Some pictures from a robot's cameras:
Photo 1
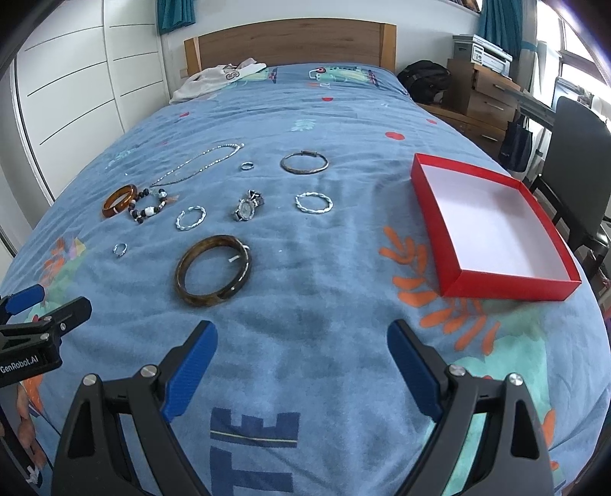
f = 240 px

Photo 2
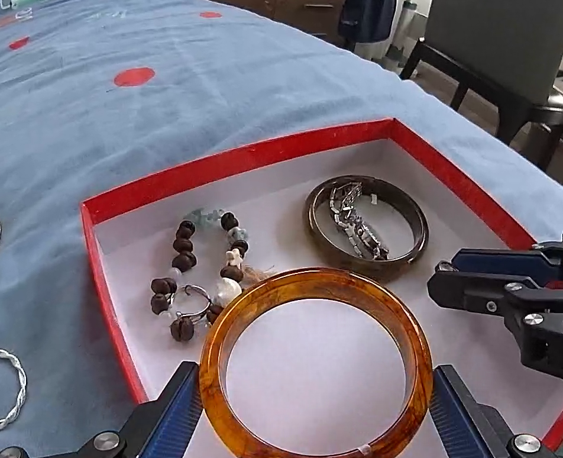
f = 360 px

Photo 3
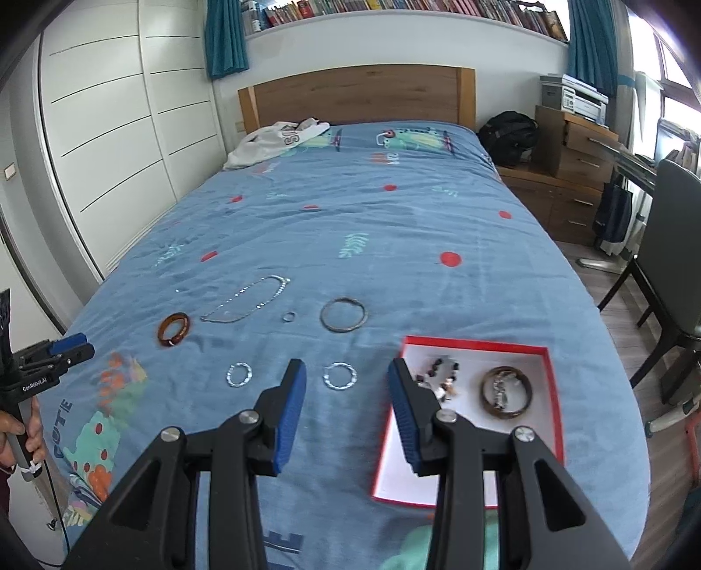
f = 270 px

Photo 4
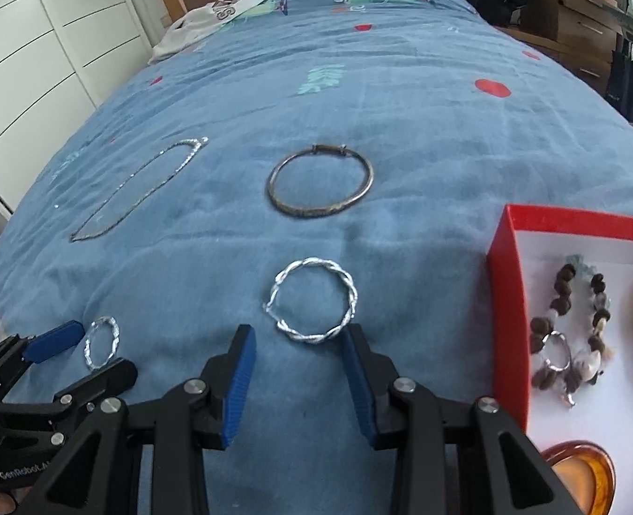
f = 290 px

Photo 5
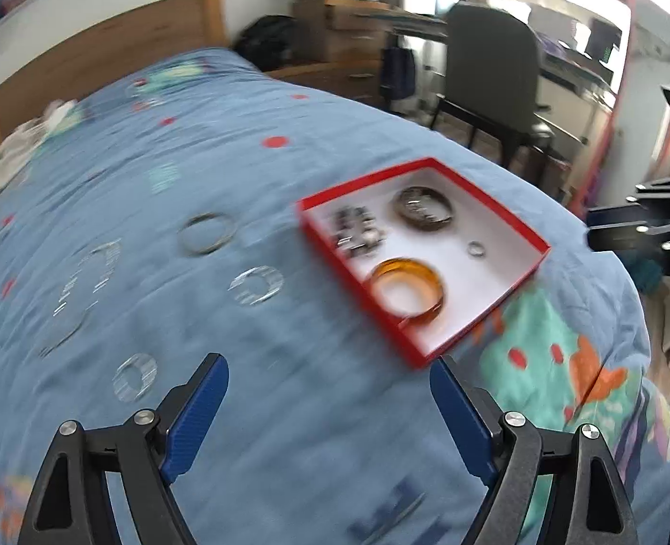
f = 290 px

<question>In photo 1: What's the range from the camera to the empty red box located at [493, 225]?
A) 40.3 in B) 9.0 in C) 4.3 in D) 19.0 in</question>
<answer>B)</answer>
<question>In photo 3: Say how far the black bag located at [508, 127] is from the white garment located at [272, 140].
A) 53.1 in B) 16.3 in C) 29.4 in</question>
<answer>A)</answer>
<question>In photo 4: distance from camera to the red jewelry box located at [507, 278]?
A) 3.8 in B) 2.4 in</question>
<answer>A)</answer>
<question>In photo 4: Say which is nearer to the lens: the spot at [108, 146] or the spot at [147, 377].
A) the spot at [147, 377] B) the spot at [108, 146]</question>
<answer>A)</answer>
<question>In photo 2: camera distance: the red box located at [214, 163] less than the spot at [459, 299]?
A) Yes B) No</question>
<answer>B)</answer>
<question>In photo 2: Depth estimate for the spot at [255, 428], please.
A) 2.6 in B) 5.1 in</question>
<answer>B)</answer>
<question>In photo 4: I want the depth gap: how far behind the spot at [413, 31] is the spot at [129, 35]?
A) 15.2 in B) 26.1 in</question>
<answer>B)</answer>
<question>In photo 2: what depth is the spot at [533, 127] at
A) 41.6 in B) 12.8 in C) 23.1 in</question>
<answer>A)</answer>
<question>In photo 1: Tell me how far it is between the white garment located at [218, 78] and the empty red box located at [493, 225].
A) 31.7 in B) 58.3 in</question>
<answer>B)</answer>
